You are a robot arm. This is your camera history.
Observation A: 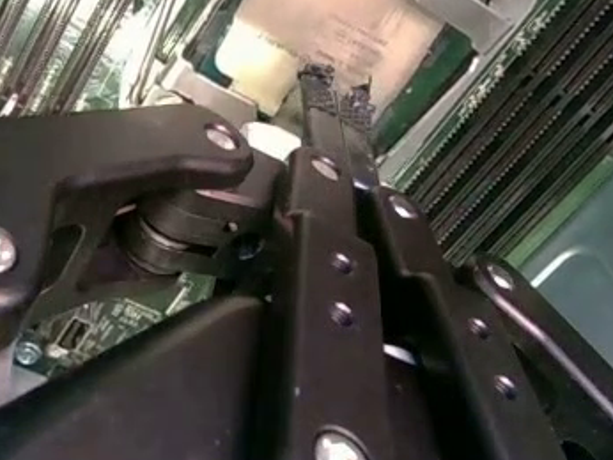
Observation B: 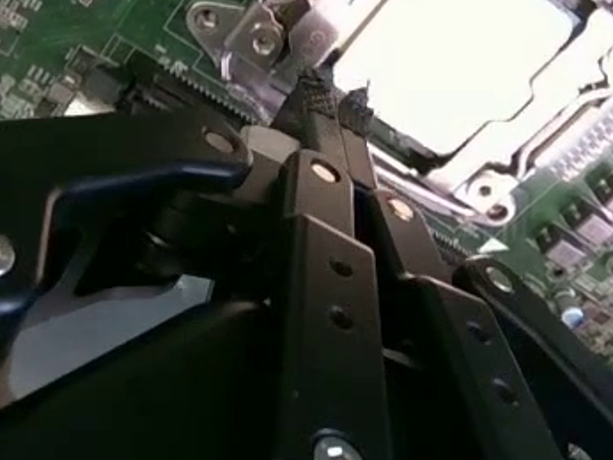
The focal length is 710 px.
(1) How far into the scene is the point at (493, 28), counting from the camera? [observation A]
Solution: 0.165m
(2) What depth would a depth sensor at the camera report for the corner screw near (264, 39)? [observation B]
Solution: 0.155m
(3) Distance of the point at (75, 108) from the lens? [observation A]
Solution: 0.170m
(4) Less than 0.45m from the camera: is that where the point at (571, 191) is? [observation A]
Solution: Yes
